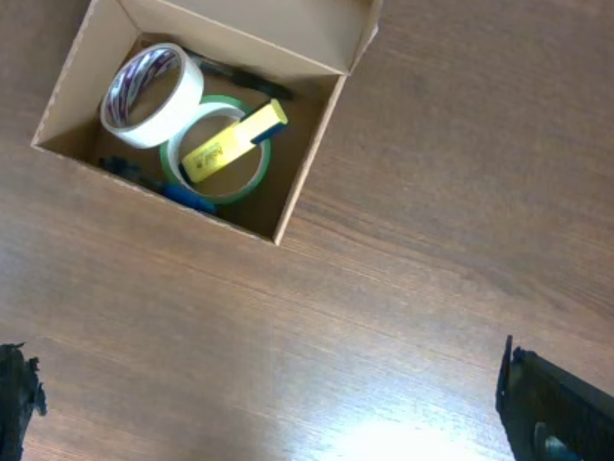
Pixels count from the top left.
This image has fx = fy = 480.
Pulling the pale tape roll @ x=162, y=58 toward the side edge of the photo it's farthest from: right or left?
right
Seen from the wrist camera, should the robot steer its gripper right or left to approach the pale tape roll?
left
